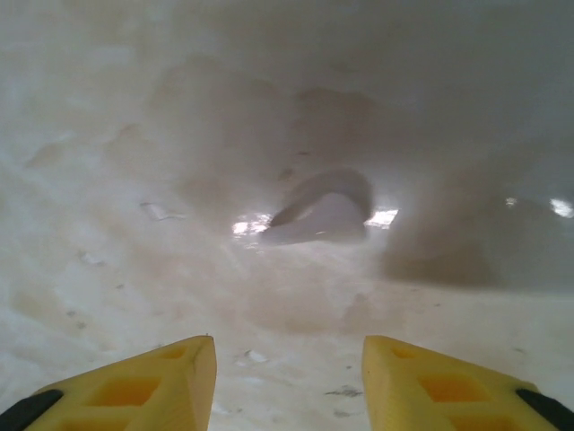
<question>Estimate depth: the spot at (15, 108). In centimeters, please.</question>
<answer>12.0 centimeters</answer>
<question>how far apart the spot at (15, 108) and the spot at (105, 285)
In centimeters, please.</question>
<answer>7.8 centimeters</answer>
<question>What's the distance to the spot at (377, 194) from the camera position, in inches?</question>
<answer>3.7 inches</answer>
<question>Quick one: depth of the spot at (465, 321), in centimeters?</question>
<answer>10.5 centimeters</answer>
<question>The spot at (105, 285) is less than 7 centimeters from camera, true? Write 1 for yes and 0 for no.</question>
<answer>0</answer>
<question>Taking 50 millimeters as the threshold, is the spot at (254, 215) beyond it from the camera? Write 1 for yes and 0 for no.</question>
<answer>1</answer>
